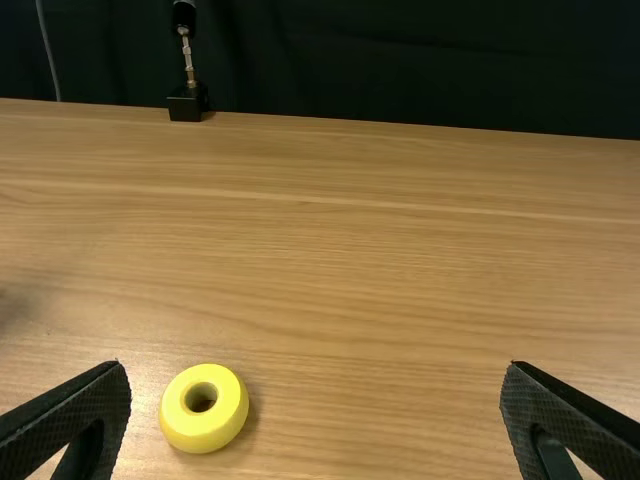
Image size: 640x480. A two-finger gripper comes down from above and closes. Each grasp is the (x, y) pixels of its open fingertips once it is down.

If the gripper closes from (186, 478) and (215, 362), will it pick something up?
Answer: Yes

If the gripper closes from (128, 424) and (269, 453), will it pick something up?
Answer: Yes

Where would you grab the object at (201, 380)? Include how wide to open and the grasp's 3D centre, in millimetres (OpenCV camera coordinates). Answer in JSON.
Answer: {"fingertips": [[142, 440], [264, 392]], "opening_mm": 70, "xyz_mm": [-62, 100, 222]}

